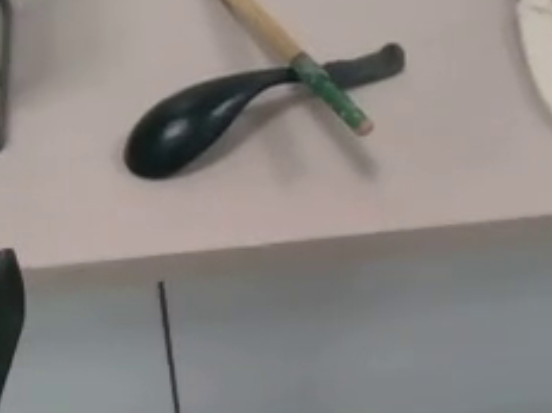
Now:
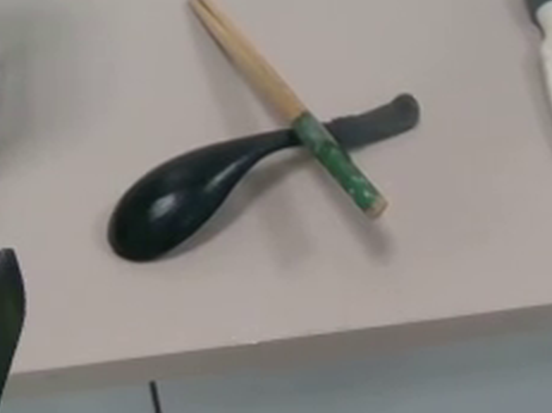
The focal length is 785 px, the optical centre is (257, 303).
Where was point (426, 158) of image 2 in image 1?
[412, 99]
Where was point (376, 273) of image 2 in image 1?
[366, 190]
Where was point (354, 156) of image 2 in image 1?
[347, 91]
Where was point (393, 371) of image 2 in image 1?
[379, 285]
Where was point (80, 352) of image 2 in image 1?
[100, 250]
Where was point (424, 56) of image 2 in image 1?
[410, 13]
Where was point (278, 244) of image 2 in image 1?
[277, 165]
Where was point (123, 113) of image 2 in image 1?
[136, 57]
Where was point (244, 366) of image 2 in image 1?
[246, 267]
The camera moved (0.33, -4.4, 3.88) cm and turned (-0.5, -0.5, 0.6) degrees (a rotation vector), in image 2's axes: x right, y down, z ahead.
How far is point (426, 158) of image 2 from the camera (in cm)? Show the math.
In image 1: (412, 99)
Lens distortion: small
With the camera's turn undone = (412, 99) rotated by (0.5, 0.5, -0.6) degrees = (417, 90)
Parallax in y = 90 - 158 = -68 px
Pixels from centre = 90 - 303 = -213 px
Depth = (focal length × move down - pixels from centre × move ahead) / parallax = (785 × (-4.4) - (-213) × 3.88) / (-68) = (-3454 - (-826.44)) / (-68) = -2627.56 / (-68) = 38.6 cm
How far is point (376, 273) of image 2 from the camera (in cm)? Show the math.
In image 1: (366, 190)
Lens distortion: small
With the camera's turn undone = (366, 190) rotated by (0.5, 0.5, -0.6) degrees = (372, 182)
Parallax in y = 182 - 273 = -91 px
Pixels from centre = 182 - 303 = -121 px
Depth = (focal length × move down - pixels from centre × move ahead) / parallax = (785 × (-4.4) - (-121) × 3.88) / (-91) = (-3454 - (-469.48)) / (-91) = -2984.52 / (-91) = 32.8 cm
